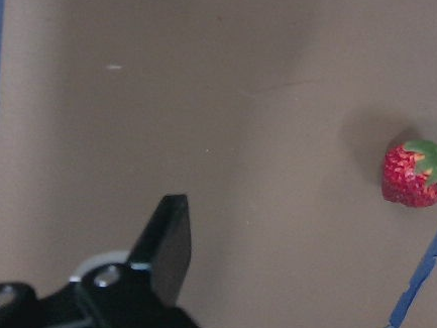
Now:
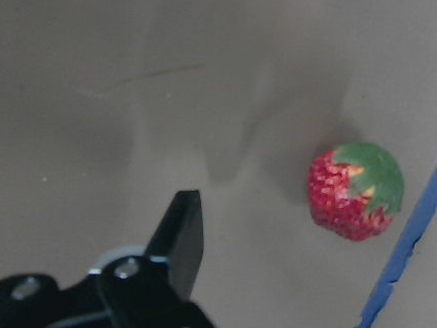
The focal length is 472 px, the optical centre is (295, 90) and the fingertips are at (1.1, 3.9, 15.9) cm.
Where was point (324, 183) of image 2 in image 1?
[396, 164]
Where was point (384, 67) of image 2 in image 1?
out of view
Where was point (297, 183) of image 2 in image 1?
[373, 168]
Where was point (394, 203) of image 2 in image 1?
out of view
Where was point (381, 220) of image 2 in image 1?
[436, 193]
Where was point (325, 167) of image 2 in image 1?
[397, 154]
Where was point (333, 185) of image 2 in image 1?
[403, 166]
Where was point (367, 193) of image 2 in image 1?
[427, 172]
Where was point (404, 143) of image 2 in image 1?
out of view
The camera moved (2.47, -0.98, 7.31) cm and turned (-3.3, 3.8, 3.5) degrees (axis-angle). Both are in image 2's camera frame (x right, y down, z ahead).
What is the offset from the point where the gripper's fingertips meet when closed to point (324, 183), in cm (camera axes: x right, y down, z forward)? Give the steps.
In image 1: (396, 164)
Lens distortion: small
Without the rotation = (396, 164) rotated by (3.3, -3.8, -3.5) degrees = (367, 130)
Parallax in y = 130 - 183 = -53 px
Pixels from centre = 130 - 90 = 40 px
Depth = (focal length · move down - pixels from centre · move ahead) / parallax = (472 · (-0.98) - 40 · 7.31) / (-53) = (-462.56 - 292.4) / (-53) = -754.96 / (-53) = 14.2 cm
Right of the camera = (x - centre x) · depth / focal length = (324 - 295) · 14.2 / 472 = 0.9 cm
Down from the camera = (y - centre y) · depth / focal length = (183 - 90) · 14.2 / 472 = 2.8 cm
Offset = (right, down, depth) - fingertips = (0.9, 2.8, 14.2) - (1.1, 3.9, 15.9) = (-0.2, -1.1, -1.7) cm
Would closing now pinch that exact spot? maybe
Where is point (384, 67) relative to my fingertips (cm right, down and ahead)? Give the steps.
In image 1: out of view, so can't triangulate
Depth ≈ 15.3 cm
Right of the camera = (x - centre x) · depth / focal length = (384 - 295) · 15.3 / 472 = 2.9 cm
Down from the camera = (y - centre y) · depth / focal length = (67 - 90) · 15.3 / 472 = -0.7 cm
Offset = (right, down, depth) - fingertips = (2.9, -0.7, 15.3) - (1.1, 3.9, 15.9) = (1.8, -4.6, -0.6) cm
Would closing now pinch that exact spot? no
